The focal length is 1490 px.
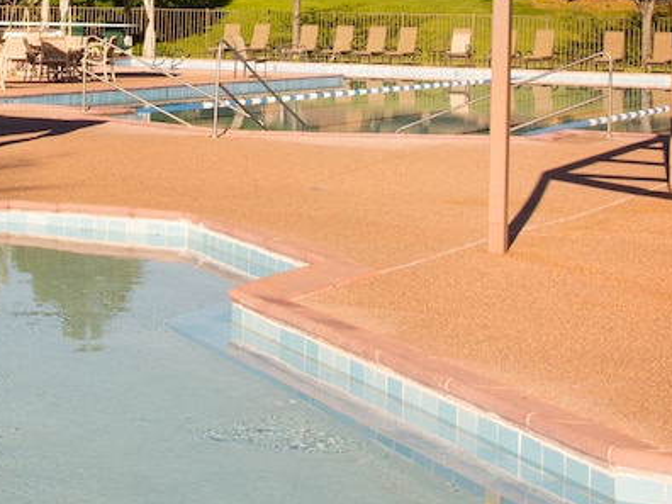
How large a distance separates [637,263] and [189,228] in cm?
286

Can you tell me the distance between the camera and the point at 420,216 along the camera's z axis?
30.2ft

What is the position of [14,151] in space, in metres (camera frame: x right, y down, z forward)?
(-2.80, -0.88, 13.13)

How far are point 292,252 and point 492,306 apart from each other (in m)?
1.69

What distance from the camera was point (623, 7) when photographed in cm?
4771

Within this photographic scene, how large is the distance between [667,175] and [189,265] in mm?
4023

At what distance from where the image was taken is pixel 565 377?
5.34 m

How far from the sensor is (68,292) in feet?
25.9

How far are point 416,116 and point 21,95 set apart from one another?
5.28 m

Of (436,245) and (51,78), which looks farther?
(51,78)

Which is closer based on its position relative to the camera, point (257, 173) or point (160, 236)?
point (160, 236)

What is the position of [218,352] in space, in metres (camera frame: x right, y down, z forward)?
(-0.51, 0.43, 6.53)

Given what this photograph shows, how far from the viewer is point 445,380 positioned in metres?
5.24

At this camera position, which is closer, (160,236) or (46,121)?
(160,236)

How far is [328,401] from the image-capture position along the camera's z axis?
18.6 feet

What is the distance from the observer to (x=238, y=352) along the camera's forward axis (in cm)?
650

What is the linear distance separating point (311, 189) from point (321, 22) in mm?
31331

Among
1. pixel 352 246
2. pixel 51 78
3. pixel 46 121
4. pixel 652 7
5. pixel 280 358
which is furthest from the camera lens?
pixel 652 7

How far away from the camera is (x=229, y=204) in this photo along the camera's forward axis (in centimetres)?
972

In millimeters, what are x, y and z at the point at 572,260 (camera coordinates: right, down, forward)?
(1226, 44, 7664)

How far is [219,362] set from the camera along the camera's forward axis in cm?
635

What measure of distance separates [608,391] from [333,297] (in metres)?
1.87

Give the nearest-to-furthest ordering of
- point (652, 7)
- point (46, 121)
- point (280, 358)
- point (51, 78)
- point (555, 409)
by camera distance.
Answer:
point (555, 409) → point (280, 358) → point (46, 121) → point (51, 78) → point (652, 7)
